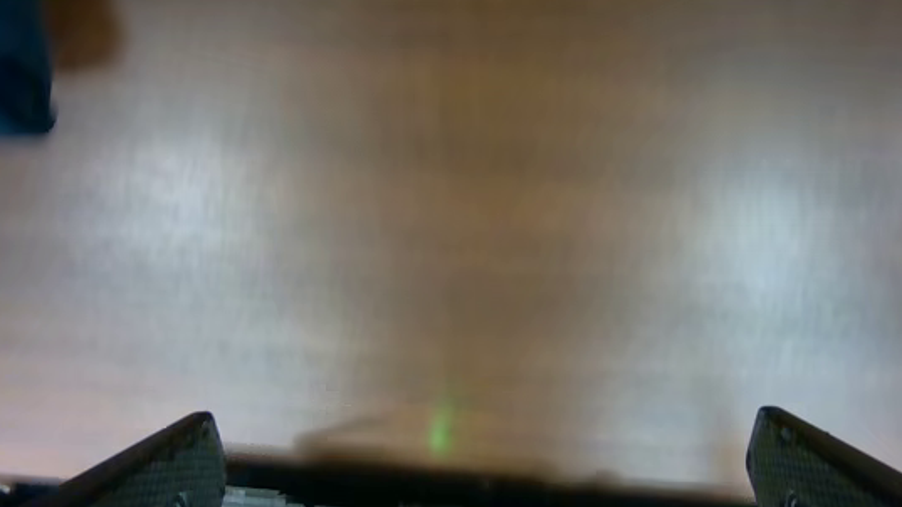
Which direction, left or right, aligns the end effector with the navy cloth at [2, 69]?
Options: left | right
left
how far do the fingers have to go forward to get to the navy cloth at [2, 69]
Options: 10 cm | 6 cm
10 cm
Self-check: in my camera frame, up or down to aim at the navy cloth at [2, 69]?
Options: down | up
up
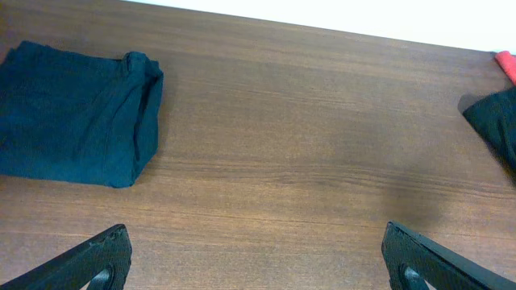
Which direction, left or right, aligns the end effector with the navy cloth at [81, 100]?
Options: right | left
left
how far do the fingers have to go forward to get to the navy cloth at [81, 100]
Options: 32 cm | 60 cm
32 cm
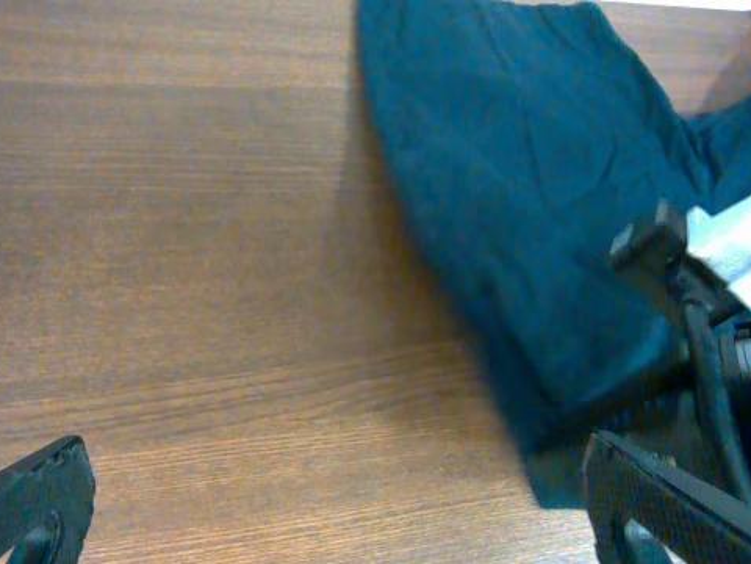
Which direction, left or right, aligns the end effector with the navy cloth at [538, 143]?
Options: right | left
right
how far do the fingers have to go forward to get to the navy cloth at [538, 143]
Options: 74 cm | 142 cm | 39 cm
39 cm
